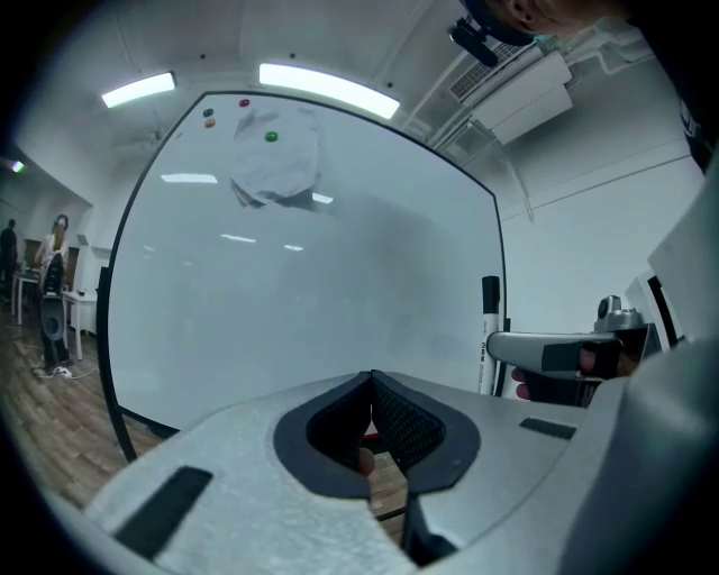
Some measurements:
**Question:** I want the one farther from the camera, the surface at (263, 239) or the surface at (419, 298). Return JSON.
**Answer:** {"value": "surface at (419, 298)"}

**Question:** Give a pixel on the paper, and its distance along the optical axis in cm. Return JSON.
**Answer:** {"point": [275, 167], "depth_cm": 29.5}

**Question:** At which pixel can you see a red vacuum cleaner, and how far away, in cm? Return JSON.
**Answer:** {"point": null, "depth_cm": null}

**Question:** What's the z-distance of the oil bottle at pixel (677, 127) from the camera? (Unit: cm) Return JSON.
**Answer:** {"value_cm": null}

